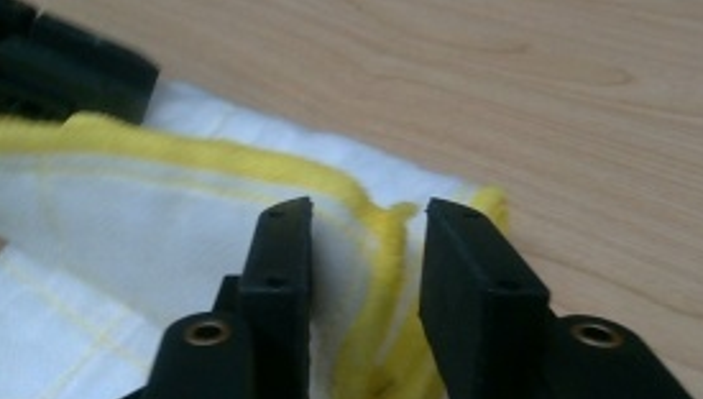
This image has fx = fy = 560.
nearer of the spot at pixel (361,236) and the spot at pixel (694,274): the spot at pixel (361,236)
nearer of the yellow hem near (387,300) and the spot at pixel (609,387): the spot at pixel (609,387)
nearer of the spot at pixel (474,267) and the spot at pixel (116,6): the spot at pixel (474,267)
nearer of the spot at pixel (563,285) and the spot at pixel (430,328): the spot at pixel (430,328)
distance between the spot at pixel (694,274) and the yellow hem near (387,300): 105 mm
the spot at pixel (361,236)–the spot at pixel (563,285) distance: 82 mm
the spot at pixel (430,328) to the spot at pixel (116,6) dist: 279 mm
